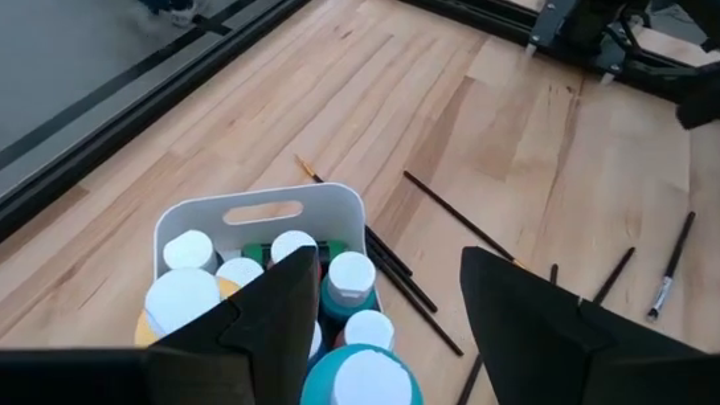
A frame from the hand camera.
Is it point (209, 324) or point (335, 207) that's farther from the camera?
Point (335, 207).
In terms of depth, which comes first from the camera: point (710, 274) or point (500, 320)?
Point (500, 320).
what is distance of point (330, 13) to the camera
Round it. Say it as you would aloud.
Fifty-nine centimetres.
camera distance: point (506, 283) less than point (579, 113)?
Yes.
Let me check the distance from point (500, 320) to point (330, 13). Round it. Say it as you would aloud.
Fifty-nine centimetres.
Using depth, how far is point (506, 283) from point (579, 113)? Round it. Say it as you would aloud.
Fifty-two centimetres.
